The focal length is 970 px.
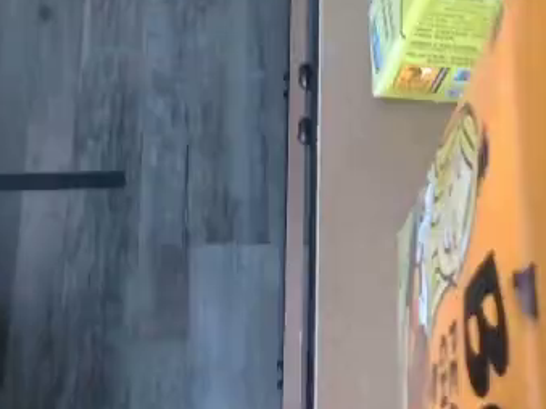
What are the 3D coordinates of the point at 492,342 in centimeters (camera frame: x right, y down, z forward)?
(3.3, 2.1, 14.5)

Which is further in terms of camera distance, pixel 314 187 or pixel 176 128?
pixel 176 128

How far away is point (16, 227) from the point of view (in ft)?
3.40

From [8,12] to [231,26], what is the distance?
24.3cm

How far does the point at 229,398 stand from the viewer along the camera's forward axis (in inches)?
38.52

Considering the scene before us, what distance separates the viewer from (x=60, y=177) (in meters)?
1.05

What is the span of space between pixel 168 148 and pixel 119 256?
0.416ft

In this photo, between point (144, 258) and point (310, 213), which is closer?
point (310, 213)

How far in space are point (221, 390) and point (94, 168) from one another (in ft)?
0.89

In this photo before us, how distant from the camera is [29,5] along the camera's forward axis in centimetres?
111.6

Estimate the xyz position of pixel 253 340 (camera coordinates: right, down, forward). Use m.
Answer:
(-0.019, 0.138, 0.995)

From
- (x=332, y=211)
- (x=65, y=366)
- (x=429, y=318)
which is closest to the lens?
(x=429, y=318)

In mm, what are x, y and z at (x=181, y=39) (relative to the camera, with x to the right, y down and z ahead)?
(-102, -184, 1101)

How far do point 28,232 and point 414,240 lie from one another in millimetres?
854

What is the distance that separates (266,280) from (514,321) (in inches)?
34.73

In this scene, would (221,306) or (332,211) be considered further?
(221,306)

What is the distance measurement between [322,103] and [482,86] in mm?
144

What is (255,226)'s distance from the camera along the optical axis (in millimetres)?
1032

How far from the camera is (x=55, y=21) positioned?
43.68 inches

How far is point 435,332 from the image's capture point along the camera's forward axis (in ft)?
0.63

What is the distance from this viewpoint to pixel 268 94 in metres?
1.08

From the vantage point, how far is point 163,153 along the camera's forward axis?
1.06 metres

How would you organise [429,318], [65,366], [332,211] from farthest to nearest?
[65,366], [332,211], [429,318]
